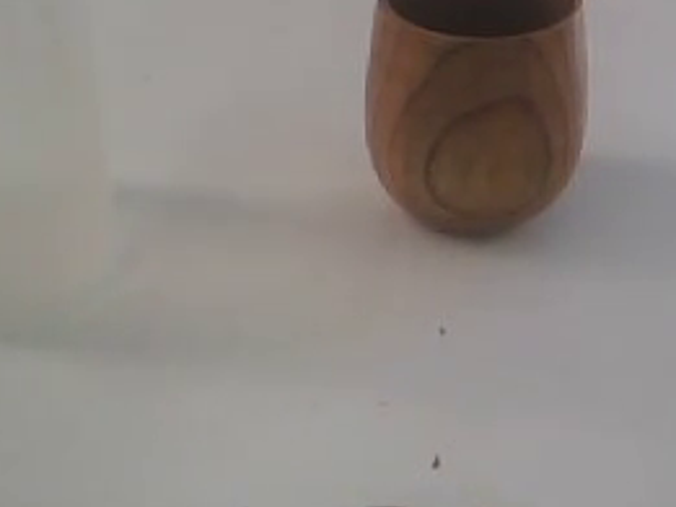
(1) What's the depth of point (68,24) in this frame? I need it in metres.
Solution: About 0.390m.
(2) From the camera's point of view, which is nearer: point (296,500) or point (519,303)?
Solution: Point (296,500) sits closer.
(3) Of the two, point (565,45) and point (327,68), which is closest to the camera?
Solution: Point (565,45), it seems.
(4) How much distance separates the camera from point (11,288)? I need it in metres.
Solution: Roughly 0.429m from the viewpoint.
(5) Depth reading at point (63,71)? I need it in metres.
Solution: Point (63,71) sits about 0.394m away.
(6) Estimate, in the real 3D scene, the distance from point (63,71) to point (11,288). I need it in metres.
Solution: I'd say 0.079m.
(7) Distance between point (68,24) and point (565,45) please
I need it in metres.
Solution: Around 0.159m.
